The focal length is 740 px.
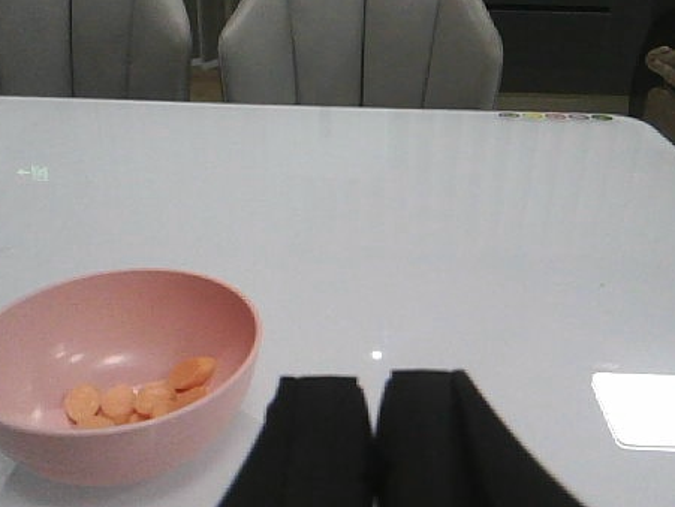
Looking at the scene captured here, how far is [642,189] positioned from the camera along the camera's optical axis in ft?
2.264

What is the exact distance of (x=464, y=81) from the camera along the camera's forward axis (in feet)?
4.008

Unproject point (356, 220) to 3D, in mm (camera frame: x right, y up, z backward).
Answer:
(16, 28, -614)

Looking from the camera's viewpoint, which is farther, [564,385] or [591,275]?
[591,275]

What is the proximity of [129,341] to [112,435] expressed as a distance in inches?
4.74

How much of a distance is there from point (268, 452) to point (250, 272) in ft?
1.442

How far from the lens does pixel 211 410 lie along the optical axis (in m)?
0.318

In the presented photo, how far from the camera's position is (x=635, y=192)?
2.251 feet

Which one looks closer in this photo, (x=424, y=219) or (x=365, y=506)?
(x=365, y=506)

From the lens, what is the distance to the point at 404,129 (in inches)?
32.84

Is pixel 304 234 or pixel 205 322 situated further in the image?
pixel 304 234

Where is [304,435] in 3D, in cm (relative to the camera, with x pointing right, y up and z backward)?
(-0.4, -2.4, -9.7)

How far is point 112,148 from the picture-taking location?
751 mm

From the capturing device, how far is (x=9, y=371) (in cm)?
37.0

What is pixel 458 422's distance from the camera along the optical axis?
103 mm

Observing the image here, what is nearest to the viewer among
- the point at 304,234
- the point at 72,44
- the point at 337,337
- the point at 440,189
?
the point at 337,337

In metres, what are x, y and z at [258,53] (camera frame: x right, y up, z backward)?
(-0.133, 0.337, -1.234)

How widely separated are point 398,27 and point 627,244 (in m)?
0.806

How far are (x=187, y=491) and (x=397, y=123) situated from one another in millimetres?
583

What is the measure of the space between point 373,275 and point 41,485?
261 mm

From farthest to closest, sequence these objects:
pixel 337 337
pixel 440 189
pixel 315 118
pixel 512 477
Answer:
pixel 315 118, pixel 440 189, pixel 337 337, pixel 512 477

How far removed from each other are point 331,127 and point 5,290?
0.424 metres

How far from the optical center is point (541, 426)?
15.43 inches
